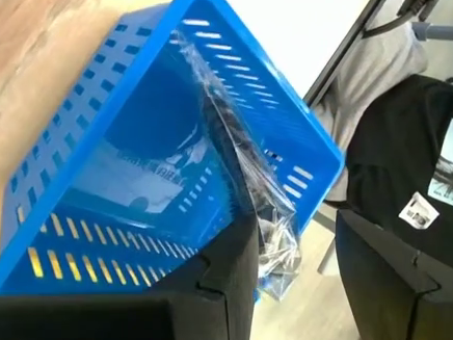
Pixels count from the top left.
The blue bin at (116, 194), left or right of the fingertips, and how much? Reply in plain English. Just about 8.7 cm to the left.
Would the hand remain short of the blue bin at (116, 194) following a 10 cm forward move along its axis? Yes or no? No
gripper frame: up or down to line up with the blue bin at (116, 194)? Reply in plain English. The gripper should go down.
